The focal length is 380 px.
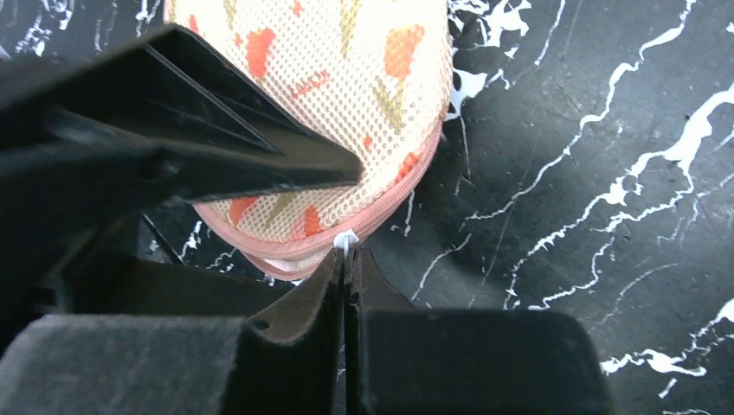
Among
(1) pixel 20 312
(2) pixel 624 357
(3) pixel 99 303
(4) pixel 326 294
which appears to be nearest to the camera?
(4) pixel 326 294

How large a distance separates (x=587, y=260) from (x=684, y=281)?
0.038m

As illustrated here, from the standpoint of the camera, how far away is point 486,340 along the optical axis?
32mm

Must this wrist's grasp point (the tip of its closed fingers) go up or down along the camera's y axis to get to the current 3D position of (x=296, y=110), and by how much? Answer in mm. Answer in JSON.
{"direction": "up", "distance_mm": 56}

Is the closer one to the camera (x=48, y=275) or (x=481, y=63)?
(x=48, y=275)

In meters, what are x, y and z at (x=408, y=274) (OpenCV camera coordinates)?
(0.024, 0.037, 0.221)

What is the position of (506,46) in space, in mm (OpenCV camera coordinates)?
(68, -80, 181)

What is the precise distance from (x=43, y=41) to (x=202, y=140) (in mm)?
383

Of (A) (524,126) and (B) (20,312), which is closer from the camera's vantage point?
(B) (20,312)

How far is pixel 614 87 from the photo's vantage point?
0.539ft

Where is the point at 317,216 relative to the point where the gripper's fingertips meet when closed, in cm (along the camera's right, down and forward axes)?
(-1.2, -1.5, 0.2)

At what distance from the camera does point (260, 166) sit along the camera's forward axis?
11.0 centimetres

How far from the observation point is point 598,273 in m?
0.177

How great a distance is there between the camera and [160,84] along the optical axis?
113 millimetres

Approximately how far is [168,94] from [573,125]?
0.168m

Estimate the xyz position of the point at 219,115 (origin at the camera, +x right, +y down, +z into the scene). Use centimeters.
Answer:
(-4.7, -3.0, 11.8)

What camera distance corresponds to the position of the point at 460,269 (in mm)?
207

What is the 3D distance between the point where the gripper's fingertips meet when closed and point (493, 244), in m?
0.088

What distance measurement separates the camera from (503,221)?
19.3 cm

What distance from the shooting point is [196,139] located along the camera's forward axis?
4.39 inches

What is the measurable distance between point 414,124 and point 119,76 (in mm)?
92

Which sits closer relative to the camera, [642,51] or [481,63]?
[642,51]

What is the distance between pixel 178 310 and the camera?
0.163 metres

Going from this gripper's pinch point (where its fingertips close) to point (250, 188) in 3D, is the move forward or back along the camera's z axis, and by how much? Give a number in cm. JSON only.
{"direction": "back", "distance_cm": 3.8}

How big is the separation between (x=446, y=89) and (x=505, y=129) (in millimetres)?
61

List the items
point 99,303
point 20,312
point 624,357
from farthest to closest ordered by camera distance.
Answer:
point 624,357, point 99,303, point 20,312

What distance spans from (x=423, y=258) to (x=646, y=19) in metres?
0.150
